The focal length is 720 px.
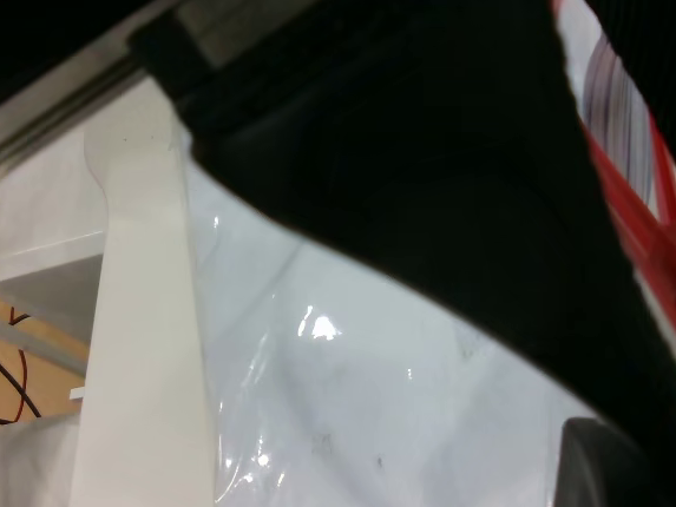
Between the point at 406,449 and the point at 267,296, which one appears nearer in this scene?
the point at 406,449

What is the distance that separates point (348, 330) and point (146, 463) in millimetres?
101

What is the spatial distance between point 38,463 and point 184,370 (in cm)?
46.4

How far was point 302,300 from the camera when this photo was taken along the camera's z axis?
299 mm

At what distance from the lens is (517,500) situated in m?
0.228

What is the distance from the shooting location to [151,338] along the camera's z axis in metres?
0.325

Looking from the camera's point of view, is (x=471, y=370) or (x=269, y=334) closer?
(x=471, y=370)

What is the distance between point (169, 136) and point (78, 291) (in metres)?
0.694

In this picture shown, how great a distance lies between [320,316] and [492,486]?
96mm

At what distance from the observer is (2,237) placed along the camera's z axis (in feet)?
3.278

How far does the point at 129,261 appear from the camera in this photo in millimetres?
354

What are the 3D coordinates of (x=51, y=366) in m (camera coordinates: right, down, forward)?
(-0.499, 0.197, 1.258)

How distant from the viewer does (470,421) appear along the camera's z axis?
0.246 meters

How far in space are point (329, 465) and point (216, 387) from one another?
0.064 m

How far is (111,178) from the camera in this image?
1.270 feet

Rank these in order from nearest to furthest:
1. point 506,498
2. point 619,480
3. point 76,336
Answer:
1. point 619,480
2. point 506,498
3. point 76,336

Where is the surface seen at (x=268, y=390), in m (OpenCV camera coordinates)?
(-0.028, 0.055, 0.286)

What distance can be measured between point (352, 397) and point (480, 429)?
0.051 meters

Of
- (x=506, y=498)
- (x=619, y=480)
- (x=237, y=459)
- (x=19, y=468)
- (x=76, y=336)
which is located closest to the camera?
(x=619, y=480)

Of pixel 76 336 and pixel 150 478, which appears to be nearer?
pixel 150 478

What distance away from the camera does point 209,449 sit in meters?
0.286

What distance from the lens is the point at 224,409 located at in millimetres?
291

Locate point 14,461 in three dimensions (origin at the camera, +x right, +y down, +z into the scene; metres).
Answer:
(-0.315, 0.203, 0.702)
